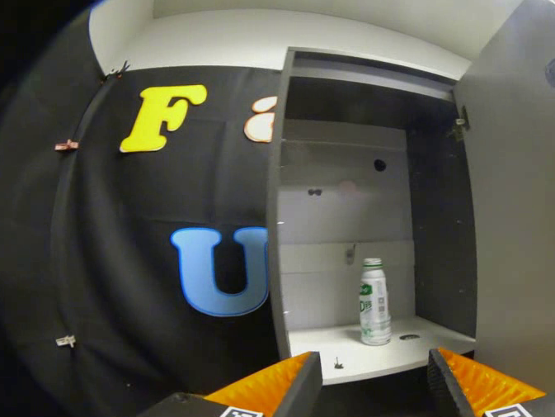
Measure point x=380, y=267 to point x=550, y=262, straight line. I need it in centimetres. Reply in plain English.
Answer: The Euclidean distance from point x=380, y=267 to point x=550, y=262 measures 33.3 centimetres.
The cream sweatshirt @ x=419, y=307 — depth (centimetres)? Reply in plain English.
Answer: I'd need a view that shows the cream sweatshirt, and this one doesn't.
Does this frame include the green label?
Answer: Yes
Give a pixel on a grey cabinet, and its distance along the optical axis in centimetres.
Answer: x=361, y=175, 67.6 centimetres
